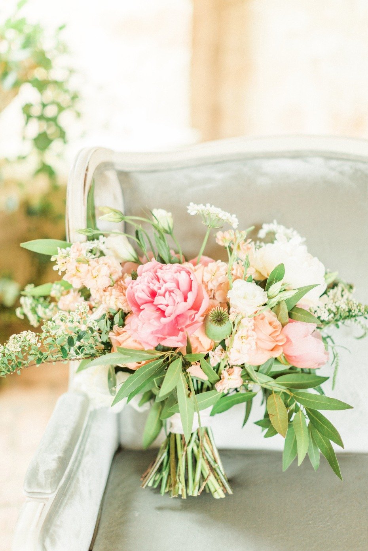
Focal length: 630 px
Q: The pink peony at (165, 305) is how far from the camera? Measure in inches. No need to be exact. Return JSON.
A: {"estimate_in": 29}
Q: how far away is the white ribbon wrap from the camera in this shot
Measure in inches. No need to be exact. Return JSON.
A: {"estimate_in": 34}
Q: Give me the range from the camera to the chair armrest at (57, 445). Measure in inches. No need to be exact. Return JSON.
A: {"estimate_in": 33}
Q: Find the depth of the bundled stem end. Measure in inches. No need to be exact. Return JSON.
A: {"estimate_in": 34}
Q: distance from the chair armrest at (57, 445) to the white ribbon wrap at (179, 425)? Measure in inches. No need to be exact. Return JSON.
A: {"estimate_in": 7}
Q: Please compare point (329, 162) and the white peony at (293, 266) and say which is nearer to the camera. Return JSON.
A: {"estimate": "white peony at (293, 266)"}
